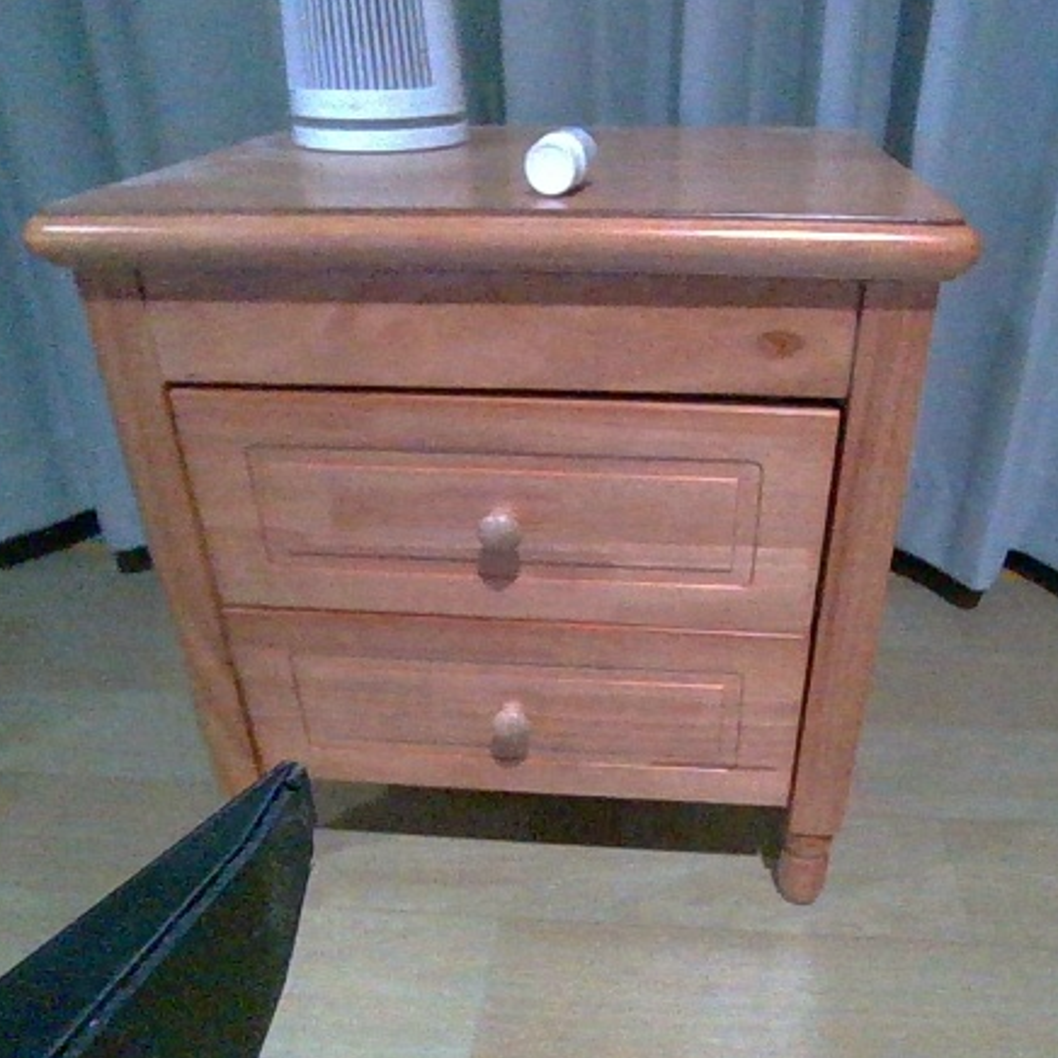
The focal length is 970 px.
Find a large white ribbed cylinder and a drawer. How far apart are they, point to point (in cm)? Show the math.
Large white ribbed cylinder: pixel (374, 86), depth ≈ 67.5 cm
Drawer: pixel (559, 510), depth ≈ 55.0 cm
Difference in the image plane ≈ 33.8 cm
Depth difference = 67.5 − 55.0 = 12.5 cm
Total distance = √(difference in the image plane² + depth difference²) = √(33.8² + 12.5²) = 36.0 cm
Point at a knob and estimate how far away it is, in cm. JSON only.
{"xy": [510, 729], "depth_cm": 63.4}
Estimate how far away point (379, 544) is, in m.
0.571
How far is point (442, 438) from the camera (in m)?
0.532
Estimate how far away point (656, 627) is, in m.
0.586
